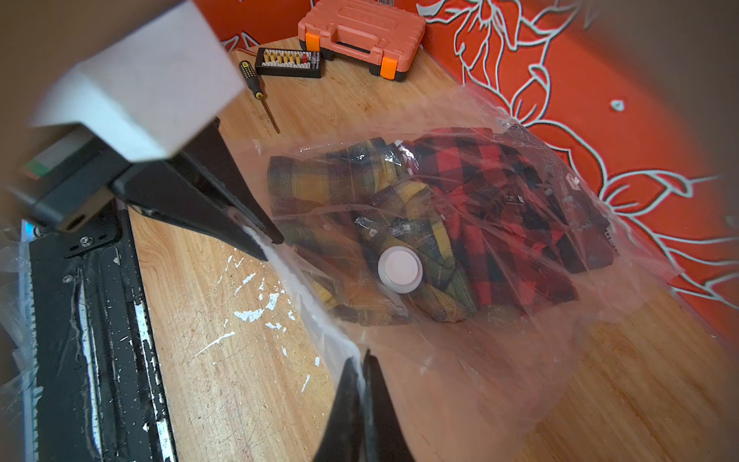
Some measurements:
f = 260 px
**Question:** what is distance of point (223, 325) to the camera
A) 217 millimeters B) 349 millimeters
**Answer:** B

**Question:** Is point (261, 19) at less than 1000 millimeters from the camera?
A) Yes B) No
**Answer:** A

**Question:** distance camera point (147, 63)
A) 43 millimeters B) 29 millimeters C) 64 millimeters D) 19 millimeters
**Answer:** C

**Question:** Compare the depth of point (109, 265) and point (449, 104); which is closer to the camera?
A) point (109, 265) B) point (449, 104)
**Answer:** A

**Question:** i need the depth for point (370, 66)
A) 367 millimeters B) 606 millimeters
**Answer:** B

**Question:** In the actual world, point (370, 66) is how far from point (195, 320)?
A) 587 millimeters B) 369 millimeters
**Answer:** A

